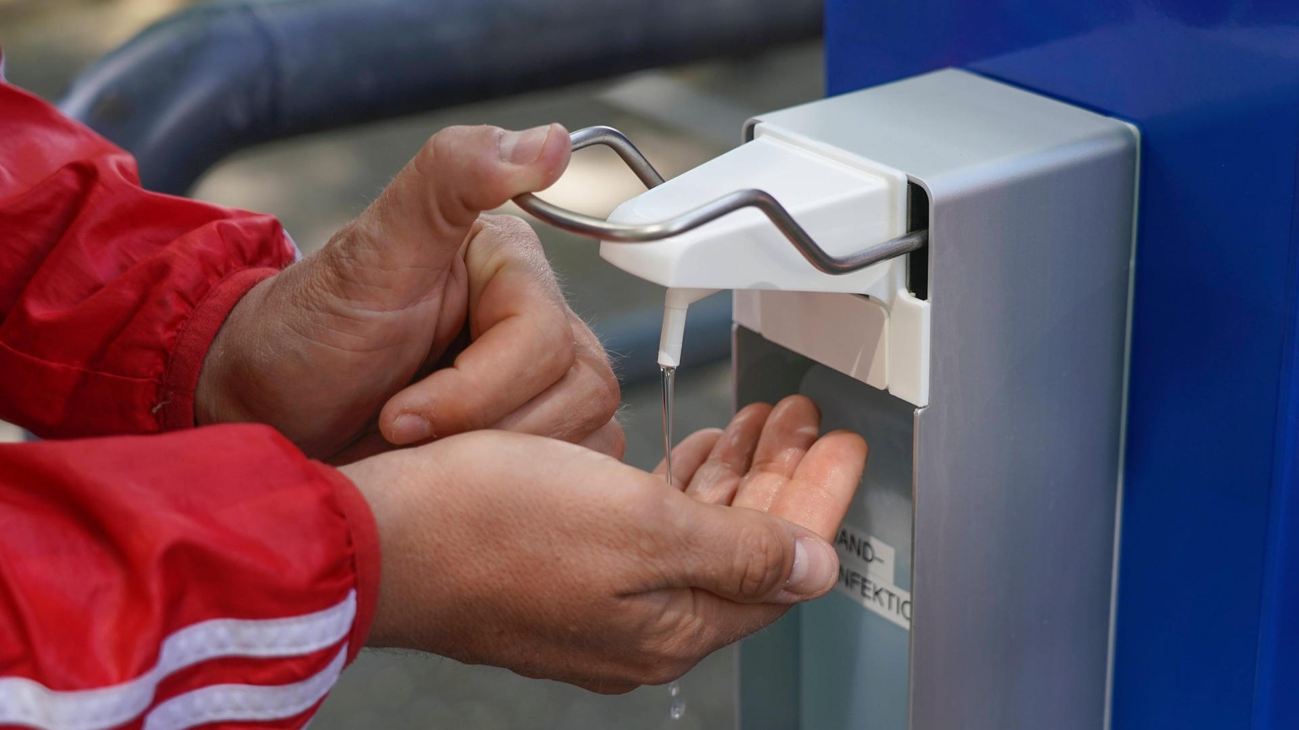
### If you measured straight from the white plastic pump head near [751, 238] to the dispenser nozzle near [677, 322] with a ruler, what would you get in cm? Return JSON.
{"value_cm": 6.0}

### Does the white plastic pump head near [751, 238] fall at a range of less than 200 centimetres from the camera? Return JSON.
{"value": true}

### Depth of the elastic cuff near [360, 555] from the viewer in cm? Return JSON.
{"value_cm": 70.7}

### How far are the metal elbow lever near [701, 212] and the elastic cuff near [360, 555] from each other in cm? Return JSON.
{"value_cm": 17.2}

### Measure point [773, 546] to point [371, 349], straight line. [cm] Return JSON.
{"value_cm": 20.9}

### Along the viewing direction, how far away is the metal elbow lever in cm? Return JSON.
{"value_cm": 68.0}

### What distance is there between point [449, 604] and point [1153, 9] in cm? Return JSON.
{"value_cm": 34.8}

